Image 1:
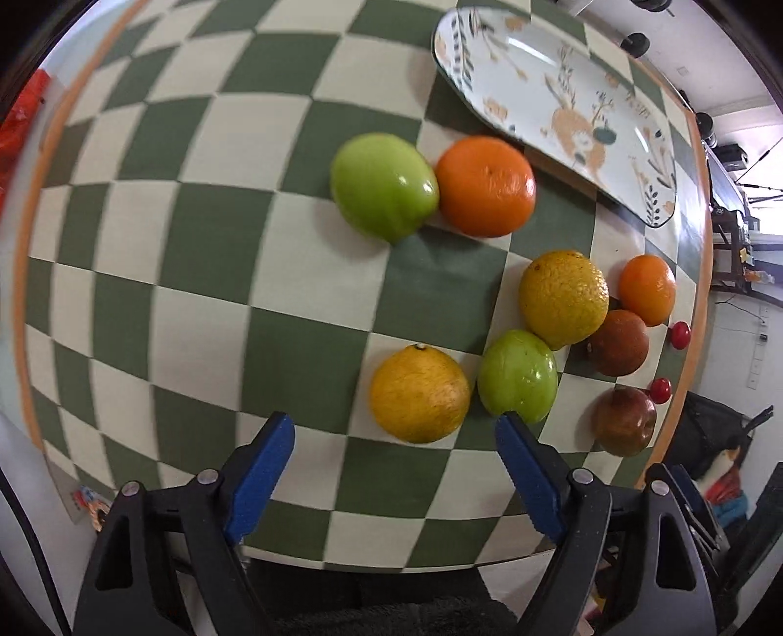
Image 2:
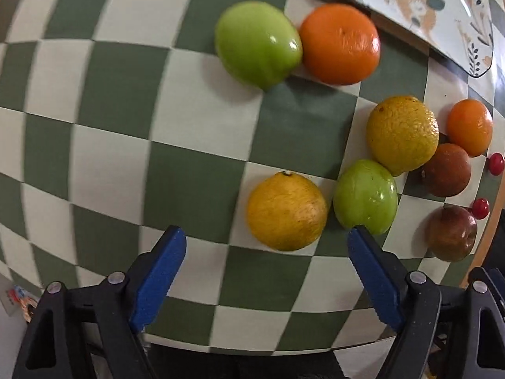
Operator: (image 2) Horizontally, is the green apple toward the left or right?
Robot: Right
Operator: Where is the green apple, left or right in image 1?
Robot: Right
